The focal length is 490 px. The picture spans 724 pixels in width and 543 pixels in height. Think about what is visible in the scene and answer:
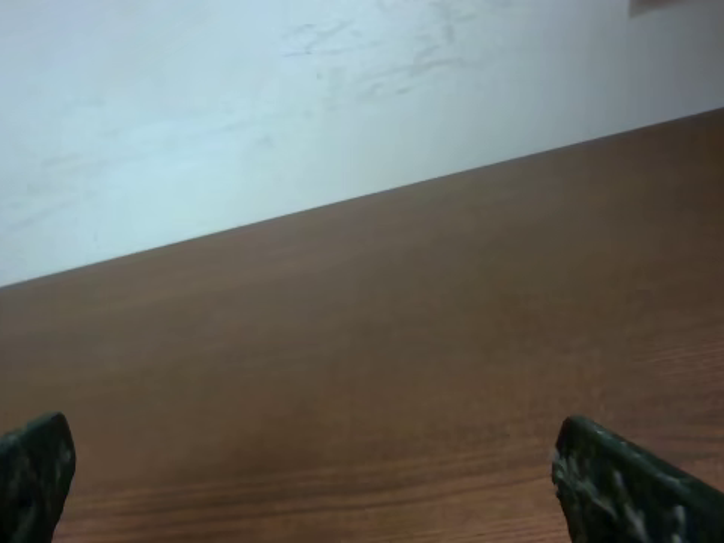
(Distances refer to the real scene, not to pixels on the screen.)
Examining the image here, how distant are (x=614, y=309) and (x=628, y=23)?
373 millimetres

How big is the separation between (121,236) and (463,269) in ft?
1.454

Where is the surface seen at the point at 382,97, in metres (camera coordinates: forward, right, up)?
(0.569, 0.022, 0.201)

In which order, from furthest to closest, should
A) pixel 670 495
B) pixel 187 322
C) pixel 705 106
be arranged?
pixel 705 106 → pixel 187 322 → pixel 670 495

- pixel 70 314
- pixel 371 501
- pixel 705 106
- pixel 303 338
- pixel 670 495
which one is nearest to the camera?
pixel 670 495

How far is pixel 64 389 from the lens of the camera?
16.55 inches

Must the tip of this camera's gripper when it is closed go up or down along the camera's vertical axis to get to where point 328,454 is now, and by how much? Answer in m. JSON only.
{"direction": "down", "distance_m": 0.081}

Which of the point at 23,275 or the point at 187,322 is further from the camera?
the point at 23,275

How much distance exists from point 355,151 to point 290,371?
1.034ft

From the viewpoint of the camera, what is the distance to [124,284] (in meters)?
0.576

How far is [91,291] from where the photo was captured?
58.1 centimetres

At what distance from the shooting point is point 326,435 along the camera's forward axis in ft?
1.054

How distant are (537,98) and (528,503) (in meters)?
0.475

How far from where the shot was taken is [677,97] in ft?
1.993

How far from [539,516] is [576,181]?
0.387m

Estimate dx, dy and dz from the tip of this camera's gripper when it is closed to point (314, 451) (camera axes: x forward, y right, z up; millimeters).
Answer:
(217, -21, -81)

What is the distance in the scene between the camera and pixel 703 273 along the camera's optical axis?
14.95 inches

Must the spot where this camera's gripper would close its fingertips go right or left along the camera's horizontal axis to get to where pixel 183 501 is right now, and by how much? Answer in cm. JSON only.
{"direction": "left", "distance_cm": 10.3}

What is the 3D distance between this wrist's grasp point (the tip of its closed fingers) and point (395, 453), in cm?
22.0

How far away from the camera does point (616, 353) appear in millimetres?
332

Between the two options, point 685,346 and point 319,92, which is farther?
point 319,92

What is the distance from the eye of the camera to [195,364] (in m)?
0.412

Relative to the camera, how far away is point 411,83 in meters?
0.565

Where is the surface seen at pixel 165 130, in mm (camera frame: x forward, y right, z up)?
(559, -234, 168)

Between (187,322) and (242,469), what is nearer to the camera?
(242,469)

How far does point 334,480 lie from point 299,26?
1.496ft

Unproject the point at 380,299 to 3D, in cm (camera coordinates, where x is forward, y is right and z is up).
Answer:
(43.6, 1.5, -2.5)
